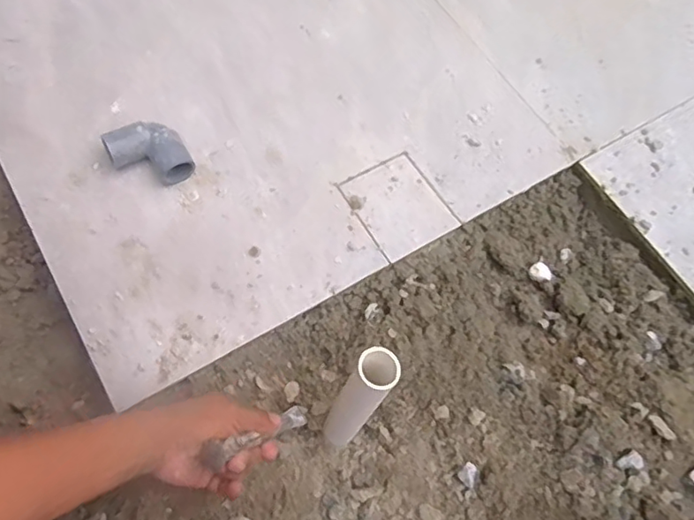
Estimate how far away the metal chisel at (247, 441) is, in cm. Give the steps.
Opposite edges: (202, 464), (304, 407)
True span ≈ 10.9 cm
Apparent span = √((304 − 202)² + (464 − 407)²) = 117 px
Focal length ≈ 580 px
Distance from the camera = focal length × true span ÷ apparent span = 580 × 10.9 ÷ 117 = 54.0 cm
